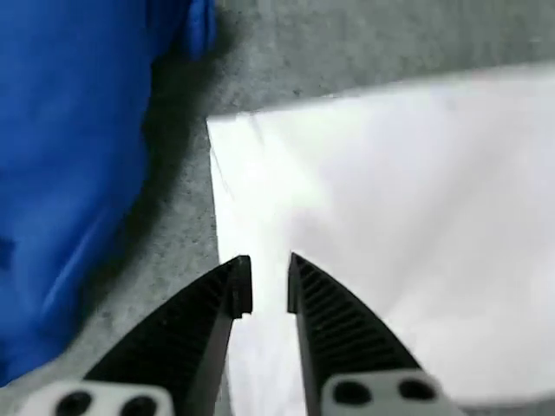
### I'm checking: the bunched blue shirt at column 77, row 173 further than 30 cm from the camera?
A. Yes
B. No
B.

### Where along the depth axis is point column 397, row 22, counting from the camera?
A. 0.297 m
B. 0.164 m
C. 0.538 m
B.

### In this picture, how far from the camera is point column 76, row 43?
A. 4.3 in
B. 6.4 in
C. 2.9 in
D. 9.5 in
A.

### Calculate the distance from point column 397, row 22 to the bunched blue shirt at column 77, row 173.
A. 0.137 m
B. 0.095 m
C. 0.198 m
A.

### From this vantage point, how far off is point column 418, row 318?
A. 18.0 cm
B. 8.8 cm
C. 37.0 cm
A.

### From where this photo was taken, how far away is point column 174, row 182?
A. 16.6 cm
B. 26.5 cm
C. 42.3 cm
A.

